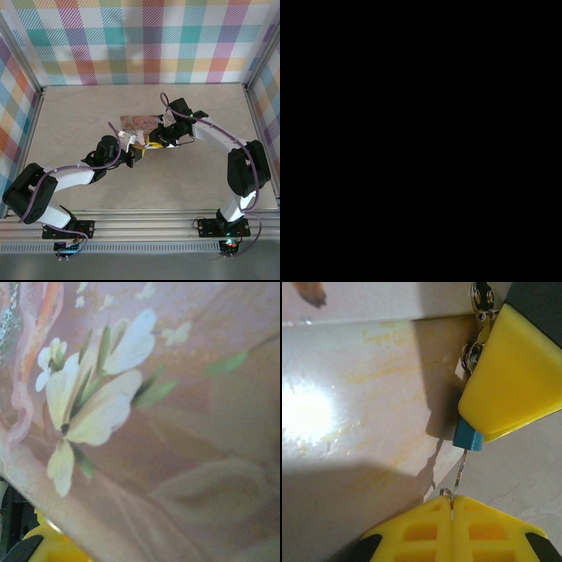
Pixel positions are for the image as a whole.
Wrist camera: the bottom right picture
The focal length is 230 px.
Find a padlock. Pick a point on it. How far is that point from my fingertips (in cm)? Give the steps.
Where the fingertips would meet: pixel (452, 509), depth: about 9.3 cm
Padlock: pixel (468, 438), depth: about 7.8 cm
Ahead = object depth - fingertip depth = 7.8 - 9.3 = -1.5 cm
Right of the fingertips: about 0.5 cm
Down from the fingertips: about -3.0 cm
Total distance = sqrt(ahead^2 + right^2 + down^2) = sqrt((-1.5)^2 + 0.5^2 + (-3.0)^2) = 3.4 cm
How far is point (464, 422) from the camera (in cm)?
8.1
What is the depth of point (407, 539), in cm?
6.9
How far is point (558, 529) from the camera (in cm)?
25.9
